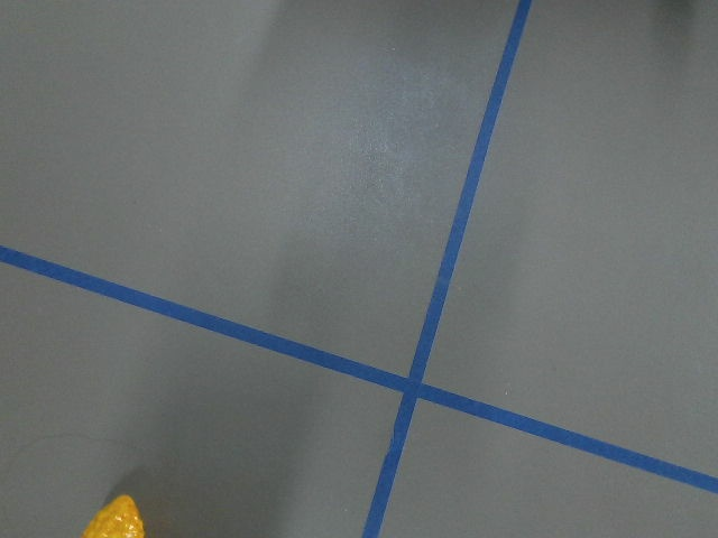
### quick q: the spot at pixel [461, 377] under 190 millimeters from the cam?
no

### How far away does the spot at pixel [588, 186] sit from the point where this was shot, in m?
About 0.399 meters.

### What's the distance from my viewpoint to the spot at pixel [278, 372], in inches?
Approximately 13.8 inches.

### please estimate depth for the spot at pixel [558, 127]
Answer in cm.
40.7 centimeters.

